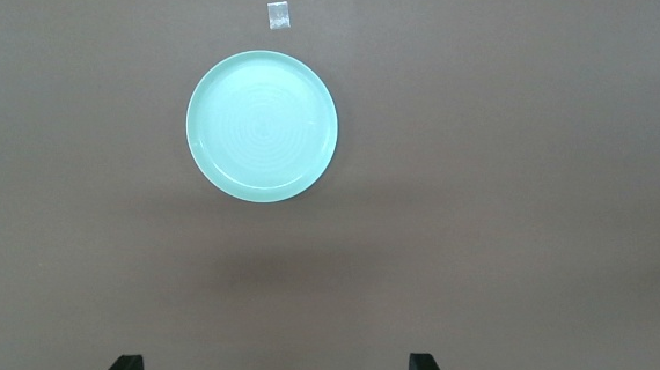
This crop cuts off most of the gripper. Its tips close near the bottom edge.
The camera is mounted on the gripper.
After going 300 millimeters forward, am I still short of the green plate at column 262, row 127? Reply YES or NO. YES
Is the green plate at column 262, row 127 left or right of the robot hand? Left, no doubt.
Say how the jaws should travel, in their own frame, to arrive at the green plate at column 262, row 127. It's 45 millimeters left, 112 millimeters up and 411 millimeters forward in the gripper's frame.
